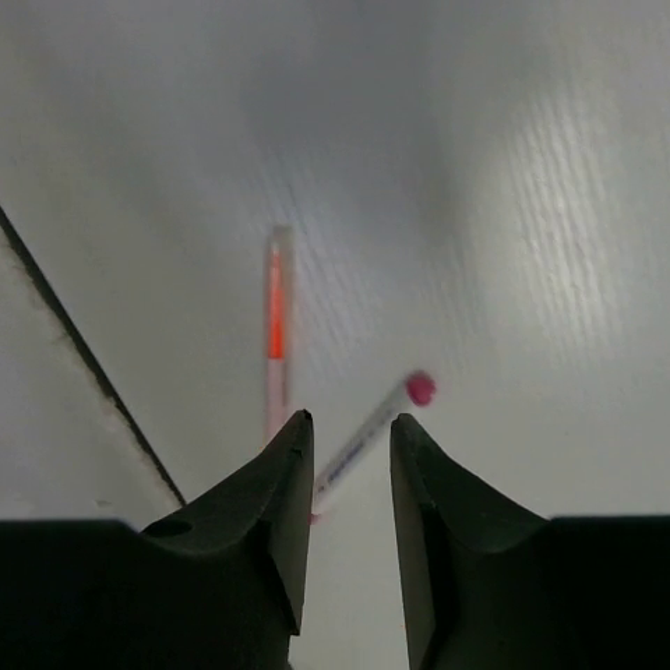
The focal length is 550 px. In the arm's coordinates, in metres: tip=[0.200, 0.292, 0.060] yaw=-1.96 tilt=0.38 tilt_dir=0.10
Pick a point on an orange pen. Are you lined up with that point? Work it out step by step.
Orange pen: pixel (275, 328)
Going straight down, the gripper lands at: (389, 300)
Offset right in the picture ≈ -0.047 m
Offset up in the picture ≈ -0.016 m
Picture right, in the arm's axes = (cos(yaw), sin(yaw)) = (cos(-1.96), sin(-1.96)) = (-0.379, -0.925)
Picture up, in the arm's axes = (-sin(yaw), cos(yaw)) = (0.925, -0.379)
Move = offset right × picture right + offset up × picture up = -0.047 × (-0.379, -0.925) + (-0.016) × (0.925, -0.379) = (0.003, 0.050) m
Target = tip + move = (0.200, 0.292) + (0.003, 0.050) = (0.203, 0.342) m
Distance to move = √(0.003² + 0.050²) = 0.050 m
Lined up (within 0.02 m)? 0.050 ≥ 0.02, so no
